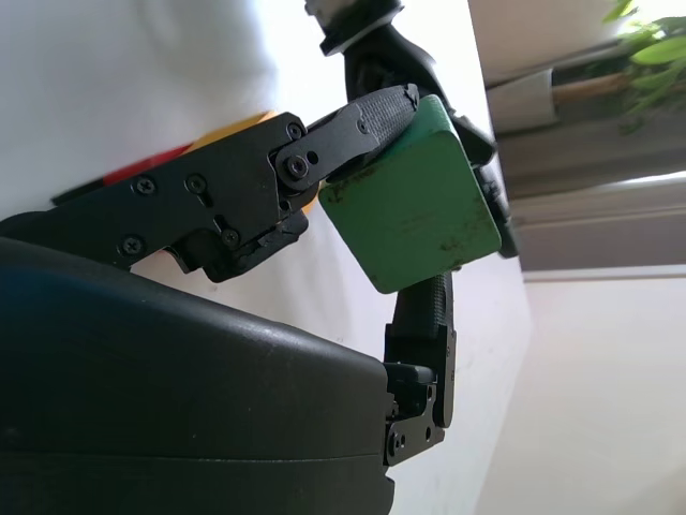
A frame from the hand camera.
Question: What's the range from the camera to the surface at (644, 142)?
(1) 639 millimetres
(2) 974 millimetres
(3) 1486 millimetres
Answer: (2)

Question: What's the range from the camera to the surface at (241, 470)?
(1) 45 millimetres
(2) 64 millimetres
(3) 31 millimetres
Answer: (2)

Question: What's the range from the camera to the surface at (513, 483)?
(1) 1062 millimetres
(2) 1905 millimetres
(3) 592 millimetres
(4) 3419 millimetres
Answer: (3)

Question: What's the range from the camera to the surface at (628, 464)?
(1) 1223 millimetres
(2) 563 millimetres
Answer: (2)

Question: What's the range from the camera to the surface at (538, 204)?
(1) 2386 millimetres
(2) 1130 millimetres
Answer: (2)

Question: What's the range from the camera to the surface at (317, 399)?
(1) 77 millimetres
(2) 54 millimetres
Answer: (1)

